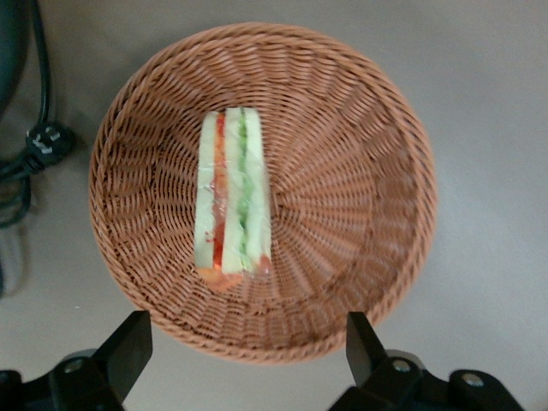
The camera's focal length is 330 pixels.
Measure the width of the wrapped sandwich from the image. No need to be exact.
The wrapped sandwich: about 2 inches.

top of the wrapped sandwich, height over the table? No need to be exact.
Its top is 5 inches up.

